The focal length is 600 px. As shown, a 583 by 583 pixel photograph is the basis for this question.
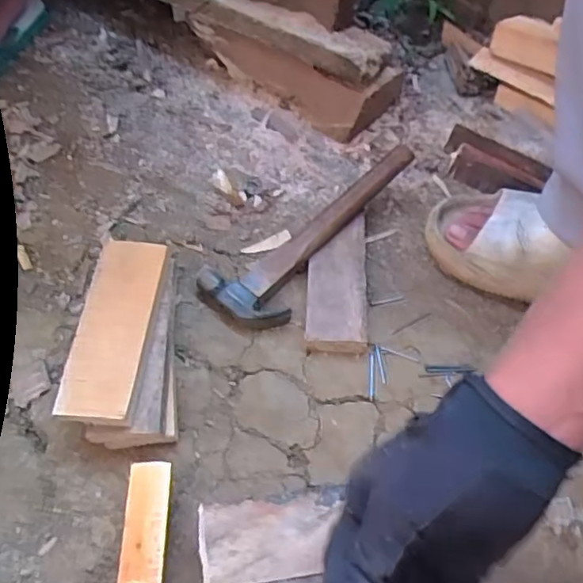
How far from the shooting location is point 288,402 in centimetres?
56.2

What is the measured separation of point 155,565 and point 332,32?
584mm

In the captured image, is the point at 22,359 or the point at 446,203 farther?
the point at 446,203

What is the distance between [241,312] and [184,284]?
0.264ft

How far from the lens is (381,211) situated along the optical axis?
696 millimetres

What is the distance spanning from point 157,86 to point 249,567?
603 mm

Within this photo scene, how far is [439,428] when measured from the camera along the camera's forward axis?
12.85 inches

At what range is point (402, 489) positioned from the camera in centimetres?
31.5

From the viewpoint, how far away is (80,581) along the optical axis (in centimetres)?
47.3

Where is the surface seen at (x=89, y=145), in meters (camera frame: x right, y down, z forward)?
(-0.242, -0.175, 0.722)

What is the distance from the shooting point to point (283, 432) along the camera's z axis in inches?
21.51

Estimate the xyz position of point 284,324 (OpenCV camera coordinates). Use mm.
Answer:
(-7, 33, 608)

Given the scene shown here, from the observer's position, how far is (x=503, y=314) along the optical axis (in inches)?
24.79

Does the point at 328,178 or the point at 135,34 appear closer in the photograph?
the point at 328,178

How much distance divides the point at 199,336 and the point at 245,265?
0.10 meters

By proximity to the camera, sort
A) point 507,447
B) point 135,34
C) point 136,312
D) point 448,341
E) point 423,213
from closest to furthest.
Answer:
point 507,447, point 136,312, point 448,341, point 423,213, point 135,34

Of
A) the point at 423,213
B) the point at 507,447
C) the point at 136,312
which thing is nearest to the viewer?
the point at 507,447

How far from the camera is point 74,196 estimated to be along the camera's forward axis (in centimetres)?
68.2

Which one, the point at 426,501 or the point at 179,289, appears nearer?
the point at 426,501

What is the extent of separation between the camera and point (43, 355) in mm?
571

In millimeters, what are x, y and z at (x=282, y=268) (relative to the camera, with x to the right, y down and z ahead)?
(-9, -23, 603)

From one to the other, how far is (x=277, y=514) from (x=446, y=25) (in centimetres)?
73.4

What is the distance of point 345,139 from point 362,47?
0.345ft
